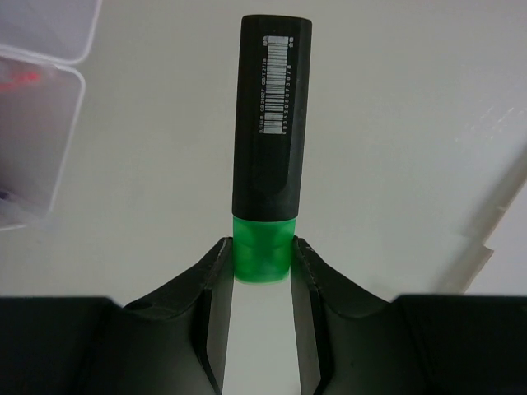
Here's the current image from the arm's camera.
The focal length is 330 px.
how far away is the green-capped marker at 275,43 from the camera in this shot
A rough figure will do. around 11 centimetres
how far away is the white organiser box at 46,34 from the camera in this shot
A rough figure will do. around 16 centimetres
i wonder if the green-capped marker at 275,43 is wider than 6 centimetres no
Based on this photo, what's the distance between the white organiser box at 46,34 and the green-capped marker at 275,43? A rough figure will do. around 12 centimetres
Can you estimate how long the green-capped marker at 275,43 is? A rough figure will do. around 10 centimetres
